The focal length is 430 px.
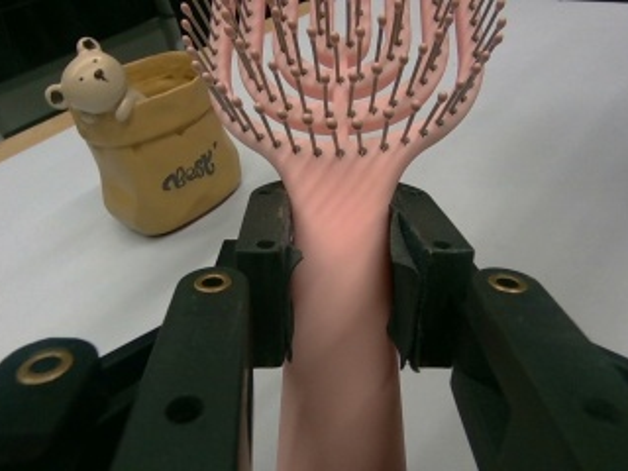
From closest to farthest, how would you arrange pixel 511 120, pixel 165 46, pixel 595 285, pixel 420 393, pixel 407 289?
pixel 407 289, pixel 420 393, pixel 595 285, pixel 511 120, pixel 165 46

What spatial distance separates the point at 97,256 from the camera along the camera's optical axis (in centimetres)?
24.5

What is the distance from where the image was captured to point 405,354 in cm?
8.5

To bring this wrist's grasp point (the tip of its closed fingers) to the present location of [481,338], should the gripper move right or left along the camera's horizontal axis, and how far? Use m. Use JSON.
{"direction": "right", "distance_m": 0.018}

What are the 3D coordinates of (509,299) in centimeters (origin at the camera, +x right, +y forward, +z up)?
(3.2, 7.0, -1.0)

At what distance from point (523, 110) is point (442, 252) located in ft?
0.872

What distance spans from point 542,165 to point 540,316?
0.217 meters

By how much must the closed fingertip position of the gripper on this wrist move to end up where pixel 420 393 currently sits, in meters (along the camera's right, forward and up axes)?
(0.032, 0.049, -0.054)

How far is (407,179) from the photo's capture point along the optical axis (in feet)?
0.841

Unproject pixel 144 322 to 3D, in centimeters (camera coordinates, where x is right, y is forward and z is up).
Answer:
(-8.2, 20.3, -4.2)

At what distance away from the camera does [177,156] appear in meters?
0.223

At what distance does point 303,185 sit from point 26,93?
1.716m

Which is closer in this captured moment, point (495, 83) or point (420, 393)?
point (420, 393)

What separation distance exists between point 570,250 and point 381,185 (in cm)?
14.9

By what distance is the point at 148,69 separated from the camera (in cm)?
25.1

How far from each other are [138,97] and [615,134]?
0.278 metres

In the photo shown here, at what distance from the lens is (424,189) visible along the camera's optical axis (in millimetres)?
248

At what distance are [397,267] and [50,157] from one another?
1.163 feet

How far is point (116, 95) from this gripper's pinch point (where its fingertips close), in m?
0.144

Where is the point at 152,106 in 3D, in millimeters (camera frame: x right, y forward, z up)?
(-78, 203, 62)

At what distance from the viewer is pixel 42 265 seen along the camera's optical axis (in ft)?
0.804

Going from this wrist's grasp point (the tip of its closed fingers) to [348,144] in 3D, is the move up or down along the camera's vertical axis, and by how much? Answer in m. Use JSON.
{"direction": "up", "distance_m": 0.028}

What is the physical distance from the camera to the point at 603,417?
2.01 inches

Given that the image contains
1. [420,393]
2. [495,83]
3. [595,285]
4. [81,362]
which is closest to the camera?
[81,362]

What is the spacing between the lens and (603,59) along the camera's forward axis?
33.5 centimetres

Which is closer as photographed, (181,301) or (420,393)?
(181,301)

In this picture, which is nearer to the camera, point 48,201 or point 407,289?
point 407,289
